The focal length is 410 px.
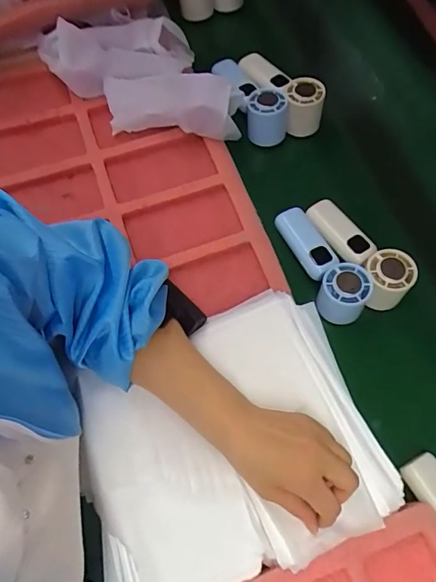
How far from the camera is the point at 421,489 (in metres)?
0.403

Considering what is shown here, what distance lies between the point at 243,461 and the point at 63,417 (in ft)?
0.525

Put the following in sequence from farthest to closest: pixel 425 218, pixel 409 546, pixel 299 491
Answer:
1. pixel 425 218
2. pixel 409 546
3. pixel 299 491

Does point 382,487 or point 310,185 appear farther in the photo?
point 310,185

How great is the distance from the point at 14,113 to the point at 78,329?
388mm

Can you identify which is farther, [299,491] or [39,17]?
[39,17]

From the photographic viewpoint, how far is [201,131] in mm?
529

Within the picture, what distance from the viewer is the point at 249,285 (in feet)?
1.598

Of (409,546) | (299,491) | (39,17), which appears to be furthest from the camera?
(39,17)

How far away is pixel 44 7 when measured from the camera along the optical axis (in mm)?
528

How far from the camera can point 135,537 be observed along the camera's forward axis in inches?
14.64

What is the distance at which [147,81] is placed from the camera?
1.728 feet

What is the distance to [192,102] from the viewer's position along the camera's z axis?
0.510m

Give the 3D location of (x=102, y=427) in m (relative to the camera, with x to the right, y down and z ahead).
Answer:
(-0.115, 0.135, 0.404)

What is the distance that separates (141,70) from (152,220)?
20.1cm

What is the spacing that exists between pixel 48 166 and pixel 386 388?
50.7 cm

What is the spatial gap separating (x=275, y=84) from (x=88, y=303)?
0.421 meters

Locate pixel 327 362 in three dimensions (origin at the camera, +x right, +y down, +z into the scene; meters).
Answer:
(0.119, 0.077, 0.443)

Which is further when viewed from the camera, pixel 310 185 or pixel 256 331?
pixel 310 185

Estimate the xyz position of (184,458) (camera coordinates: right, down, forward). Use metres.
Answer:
(-0.033, 0.162, 0.395)

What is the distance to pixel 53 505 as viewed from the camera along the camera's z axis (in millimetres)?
317

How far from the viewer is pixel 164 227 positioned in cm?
51.3

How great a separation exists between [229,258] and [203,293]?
0.054 m
